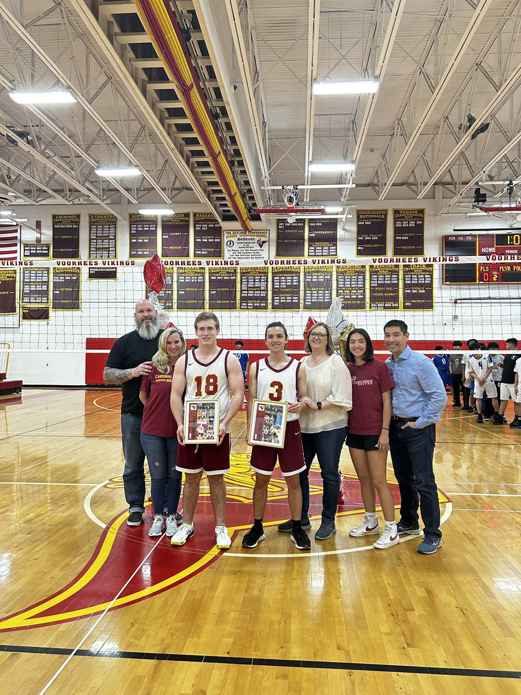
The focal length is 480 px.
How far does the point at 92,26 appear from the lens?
6.42 m

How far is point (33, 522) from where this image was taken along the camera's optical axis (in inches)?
162

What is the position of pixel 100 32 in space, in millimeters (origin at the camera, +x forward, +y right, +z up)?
(6570, -2209, 4342)

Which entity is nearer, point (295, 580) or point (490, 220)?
point (295, 580)

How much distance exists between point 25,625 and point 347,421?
93.6 inches

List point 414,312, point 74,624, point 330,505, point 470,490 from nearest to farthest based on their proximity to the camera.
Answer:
point 74,624 → point 330,505 → point 470,490 → point 414,312

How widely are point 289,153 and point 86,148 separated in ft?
18.4

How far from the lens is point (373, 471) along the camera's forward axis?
3521 millimetres

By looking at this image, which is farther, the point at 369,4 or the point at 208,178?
the point at 208,178

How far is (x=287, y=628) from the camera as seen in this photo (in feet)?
8.27

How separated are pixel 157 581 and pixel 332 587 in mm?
1104

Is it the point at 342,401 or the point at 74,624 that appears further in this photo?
the point at 342,401

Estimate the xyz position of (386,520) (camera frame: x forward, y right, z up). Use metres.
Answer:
(3.57, 0.95, -1.30)

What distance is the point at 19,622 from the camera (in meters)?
2.57

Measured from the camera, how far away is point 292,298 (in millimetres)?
15555

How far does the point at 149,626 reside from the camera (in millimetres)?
2523

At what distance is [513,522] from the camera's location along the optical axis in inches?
164

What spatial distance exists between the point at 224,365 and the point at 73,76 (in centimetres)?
923

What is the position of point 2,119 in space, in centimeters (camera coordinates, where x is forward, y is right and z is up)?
(1056, -572, 507)

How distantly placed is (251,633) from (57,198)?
1491 cm

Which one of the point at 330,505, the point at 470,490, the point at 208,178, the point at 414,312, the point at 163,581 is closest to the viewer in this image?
the point at 163,581

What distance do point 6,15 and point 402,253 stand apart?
12.2 metres

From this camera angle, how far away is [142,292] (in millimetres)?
15750
